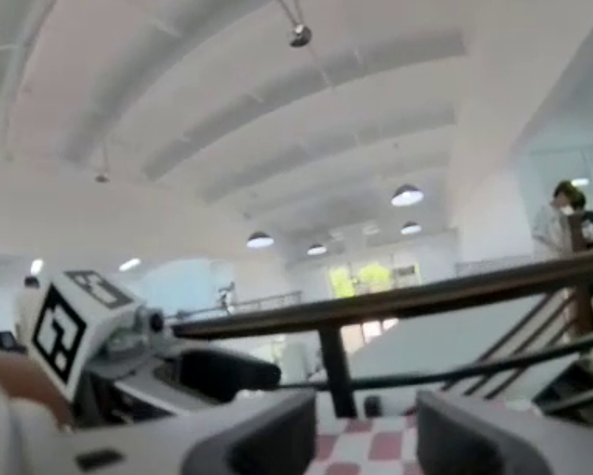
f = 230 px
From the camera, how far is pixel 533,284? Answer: 34.4 centimetres
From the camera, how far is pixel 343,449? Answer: 33.6 centimetres
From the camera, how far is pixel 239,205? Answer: 640.5 centimetres
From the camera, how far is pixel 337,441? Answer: 36.5 centimetres
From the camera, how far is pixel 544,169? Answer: 206.1 centimetres
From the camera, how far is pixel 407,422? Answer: 35.3 centimetres
